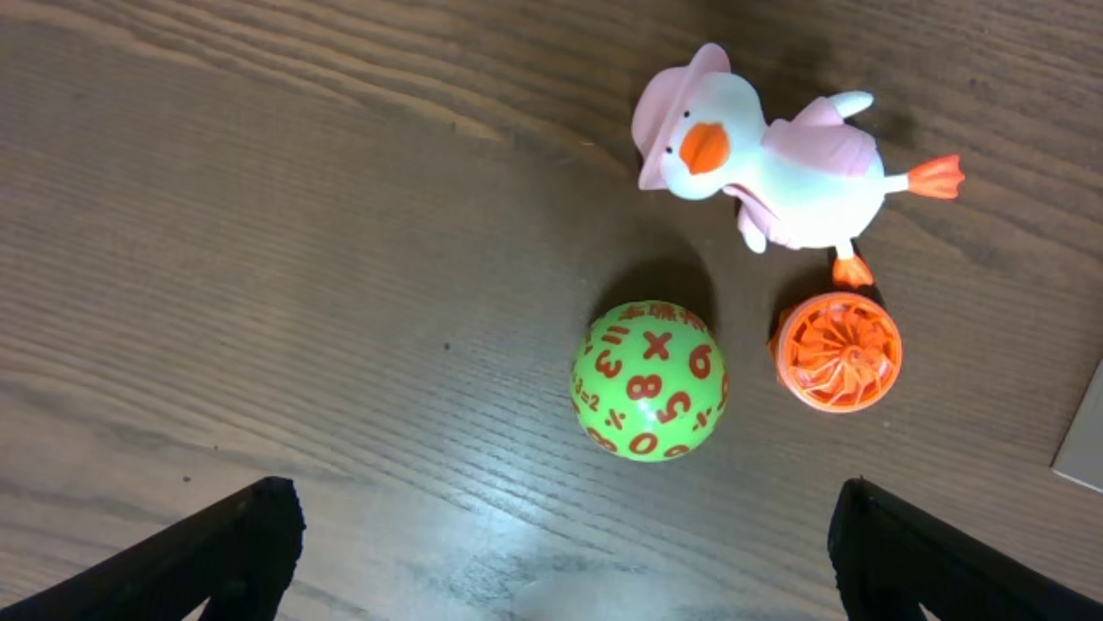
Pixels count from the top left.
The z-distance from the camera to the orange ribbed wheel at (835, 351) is 24 cm.
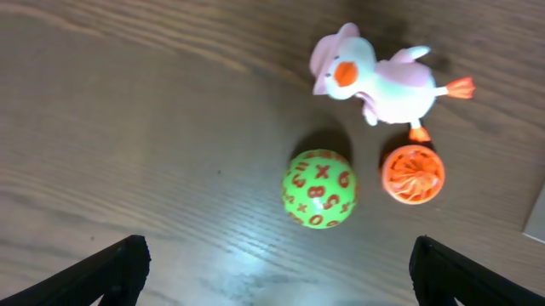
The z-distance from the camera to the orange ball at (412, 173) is 24 cm.
